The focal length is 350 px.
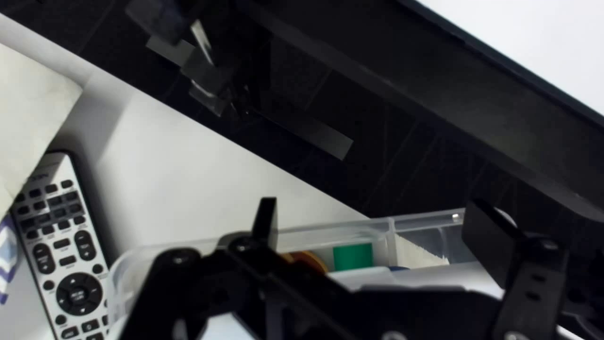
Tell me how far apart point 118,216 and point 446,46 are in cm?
24.1

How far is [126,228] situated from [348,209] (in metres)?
0.169

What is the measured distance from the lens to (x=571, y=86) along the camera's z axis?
5.28 inches

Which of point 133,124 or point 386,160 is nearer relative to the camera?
point 133,124

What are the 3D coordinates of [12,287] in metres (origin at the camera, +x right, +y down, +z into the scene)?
(-0.207, 0.082, 0.245)

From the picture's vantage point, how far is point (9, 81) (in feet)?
0.722

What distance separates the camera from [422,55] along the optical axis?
135 mm

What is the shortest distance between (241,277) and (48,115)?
0.644ft

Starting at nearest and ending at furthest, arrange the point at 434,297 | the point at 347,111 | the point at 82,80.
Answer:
the point at 434,297, the point at 82,80, the point at 347,111

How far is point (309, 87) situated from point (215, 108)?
796mm

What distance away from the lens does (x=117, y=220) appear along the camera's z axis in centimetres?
25.5

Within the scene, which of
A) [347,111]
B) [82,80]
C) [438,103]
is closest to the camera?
[438,103]

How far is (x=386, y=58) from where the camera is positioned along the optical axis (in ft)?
0.437

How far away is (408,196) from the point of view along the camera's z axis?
3.224 feet

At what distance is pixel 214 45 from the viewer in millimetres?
158

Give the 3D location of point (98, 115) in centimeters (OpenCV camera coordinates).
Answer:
(-15.1, -4.1, 25.2)

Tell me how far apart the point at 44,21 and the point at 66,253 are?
3.166 ft

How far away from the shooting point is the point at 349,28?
0.131 metres

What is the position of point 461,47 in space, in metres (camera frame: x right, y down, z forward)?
(0.061, -0.048, 0.136)

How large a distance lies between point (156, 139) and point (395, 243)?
204mm

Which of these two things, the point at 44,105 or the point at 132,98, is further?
the point at 132,98

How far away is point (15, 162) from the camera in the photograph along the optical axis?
0.217m

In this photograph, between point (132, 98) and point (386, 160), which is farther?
point (386, 160)
